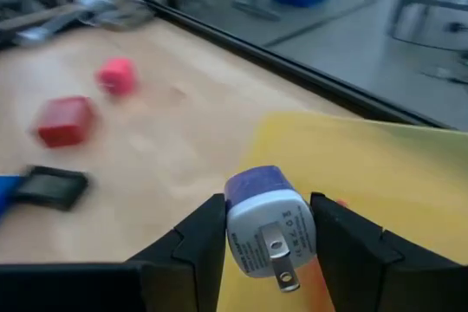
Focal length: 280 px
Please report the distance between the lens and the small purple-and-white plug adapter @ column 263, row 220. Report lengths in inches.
~3.6 inches
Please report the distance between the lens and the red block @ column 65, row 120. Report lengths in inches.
~11.4 inches
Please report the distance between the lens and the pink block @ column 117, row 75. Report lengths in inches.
~13.8 inches
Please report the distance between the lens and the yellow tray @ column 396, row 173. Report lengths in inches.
~8.2 inches
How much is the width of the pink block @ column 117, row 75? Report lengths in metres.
~0.053 metres
